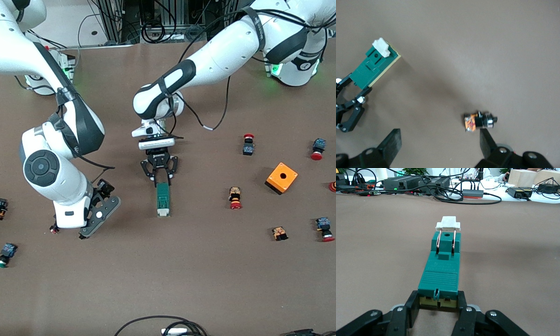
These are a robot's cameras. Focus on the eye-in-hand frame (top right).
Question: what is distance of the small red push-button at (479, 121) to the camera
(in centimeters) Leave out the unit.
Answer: 31.0

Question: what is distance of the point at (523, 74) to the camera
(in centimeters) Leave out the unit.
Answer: 32.4

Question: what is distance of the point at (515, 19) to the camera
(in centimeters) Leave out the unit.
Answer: 31.3

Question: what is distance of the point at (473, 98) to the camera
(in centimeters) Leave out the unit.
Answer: 33.5

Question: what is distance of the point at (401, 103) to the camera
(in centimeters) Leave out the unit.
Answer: 34.5

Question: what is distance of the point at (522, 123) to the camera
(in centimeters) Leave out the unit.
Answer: 33.6

